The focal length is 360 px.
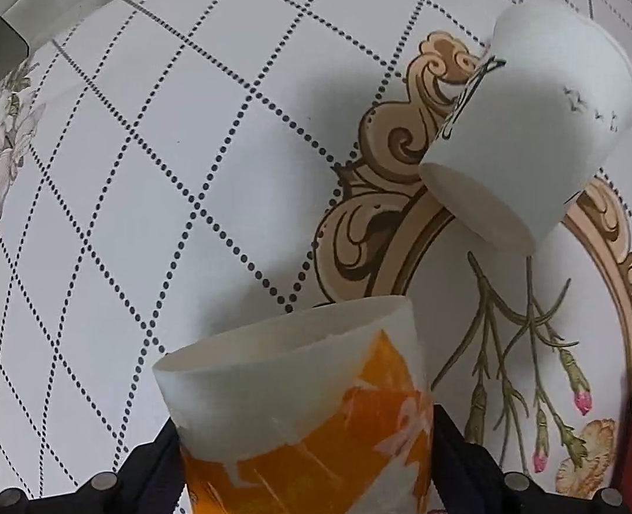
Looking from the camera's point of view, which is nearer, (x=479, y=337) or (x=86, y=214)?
(x=479, y=337)

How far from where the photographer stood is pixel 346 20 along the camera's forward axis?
0.680ft

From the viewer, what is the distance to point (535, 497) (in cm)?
5.8

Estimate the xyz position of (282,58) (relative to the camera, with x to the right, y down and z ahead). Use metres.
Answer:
(-0.020, -0.127, 0.204)

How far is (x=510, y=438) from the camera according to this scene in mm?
168

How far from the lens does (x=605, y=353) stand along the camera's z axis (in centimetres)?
16.9

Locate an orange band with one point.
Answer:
[305,441]

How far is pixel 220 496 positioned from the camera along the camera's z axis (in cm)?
7.9

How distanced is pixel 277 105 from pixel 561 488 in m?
0.302

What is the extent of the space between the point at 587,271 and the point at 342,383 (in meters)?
0.190

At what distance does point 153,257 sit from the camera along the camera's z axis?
194 mm

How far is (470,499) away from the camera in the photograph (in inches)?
2.64

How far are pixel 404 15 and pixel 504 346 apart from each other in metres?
0.223

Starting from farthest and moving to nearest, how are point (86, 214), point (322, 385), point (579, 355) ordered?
1. point (86, 214)
2. point (579, 355)
3. point (322, 385)

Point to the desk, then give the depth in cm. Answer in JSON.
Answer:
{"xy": [118, 160], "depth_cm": 20.7}

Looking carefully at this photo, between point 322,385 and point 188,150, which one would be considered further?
point 188,150

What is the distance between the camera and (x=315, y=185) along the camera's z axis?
19.3 cm

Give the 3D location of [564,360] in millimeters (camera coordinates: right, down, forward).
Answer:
(148, 56, 171)

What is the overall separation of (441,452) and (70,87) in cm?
33.7
